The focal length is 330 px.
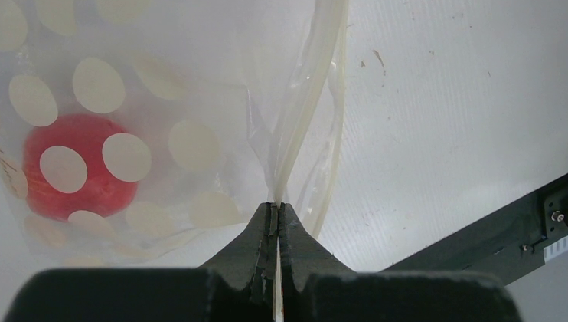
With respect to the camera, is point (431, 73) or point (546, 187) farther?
point (546, 187)

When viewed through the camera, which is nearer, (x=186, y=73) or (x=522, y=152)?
(x=186, y=73)

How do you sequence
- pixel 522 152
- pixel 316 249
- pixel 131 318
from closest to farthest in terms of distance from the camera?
1. pixel 131 318
2. pixel 316 249
3. pixel 522 152

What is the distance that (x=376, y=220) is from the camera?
1.200 ft

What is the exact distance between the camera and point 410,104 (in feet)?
1.099

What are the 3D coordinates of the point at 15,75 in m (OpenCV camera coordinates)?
(-0.213, -0.068, 0.259)

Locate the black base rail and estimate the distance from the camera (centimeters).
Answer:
(566,205), 41.4 centimeters

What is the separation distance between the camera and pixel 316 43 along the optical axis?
0.995 ft

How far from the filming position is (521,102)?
14.30 inches

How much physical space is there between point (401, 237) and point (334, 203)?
3.84 inches

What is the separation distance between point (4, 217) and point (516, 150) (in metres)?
0.535

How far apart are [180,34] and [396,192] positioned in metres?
0.267

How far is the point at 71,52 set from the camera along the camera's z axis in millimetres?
265

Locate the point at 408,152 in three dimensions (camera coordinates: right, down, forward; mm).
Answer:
(133, -8, 350)

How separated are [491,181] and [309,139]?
23.3 centimetres

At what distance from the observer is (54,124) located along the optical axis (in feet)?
0.903

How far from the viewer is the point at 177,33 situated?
27.7 centimetres

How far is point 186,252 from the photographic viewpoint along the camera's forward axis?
0.339m
